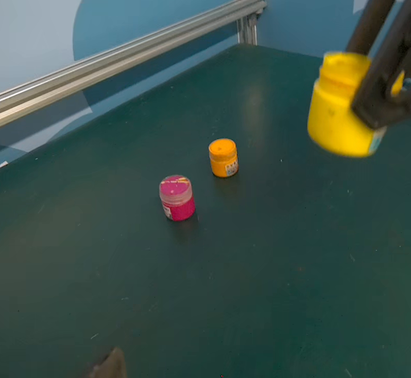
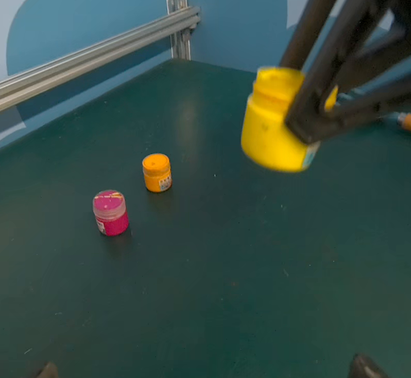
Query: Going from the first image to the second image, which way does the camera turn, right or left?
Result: Right
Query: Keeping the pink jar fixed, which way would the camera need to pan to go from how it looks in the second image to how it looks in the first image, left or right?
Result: Left
